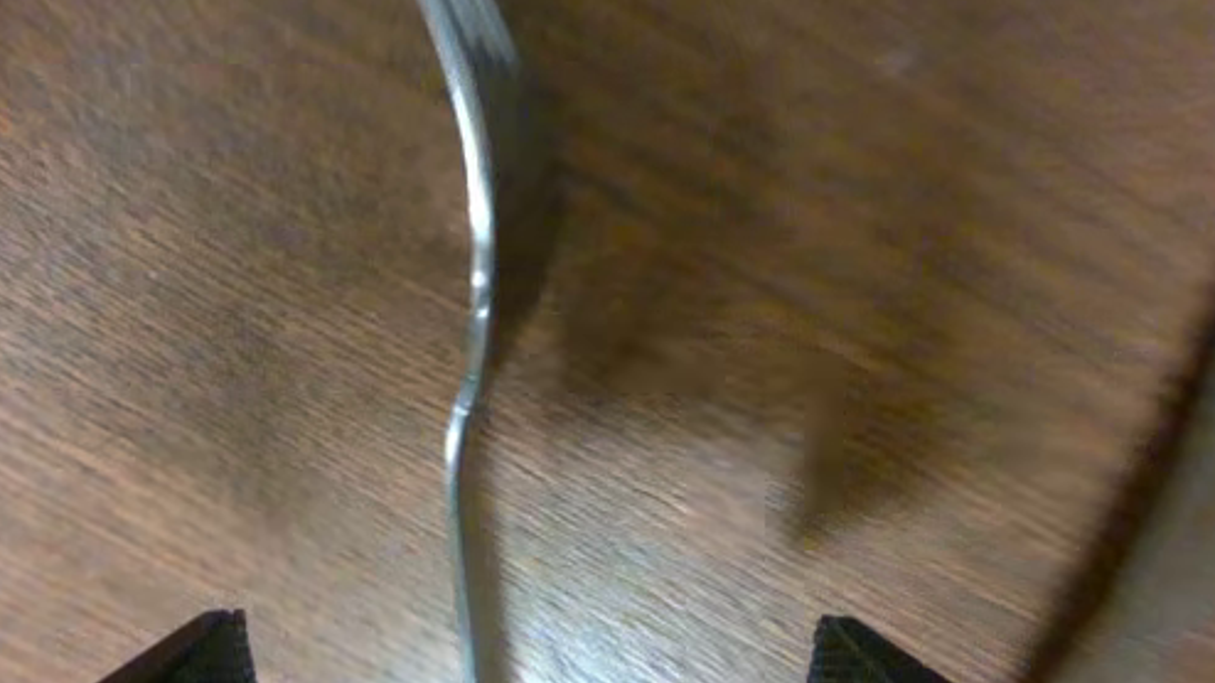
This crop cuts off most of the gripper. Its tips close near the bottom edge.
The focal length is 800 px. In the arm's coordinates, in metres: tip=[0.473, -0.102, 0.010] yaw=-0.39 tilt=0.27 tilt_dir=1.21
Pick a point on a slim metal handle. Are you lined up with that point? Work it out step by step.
Slim metal handle: at (458, 482)
Spot straight below the gripper: (522, 586)
Error right in the picture ≈ -0.009 m
Error up in the picture ≈ 0.015 m
Picture right, in the arm's axes = (cos(yaw), sin(yaw)) = (cos(-0.39), sin(-0.39)) = (0.925, -0.380)
Picture up, in the arm's axes = (-sin(yaw), cos(yaw)) = (0.380, 0.925)
Move = error right · picture right + error up · picture up = -0.009 · (0.925, -0.380) + 0.015 · (0.380, 0.925) = (-0.003, 0.017) m
Goal = tip + move = (0.473, -0.102) + (-0.003, 0.017) = (0.470, -0.085) m
Length of the move = √((-0.003)² + 0.017²) = 0.017 m
Lined up (within 0.02 m)? 0.017 < 0.02, so yes
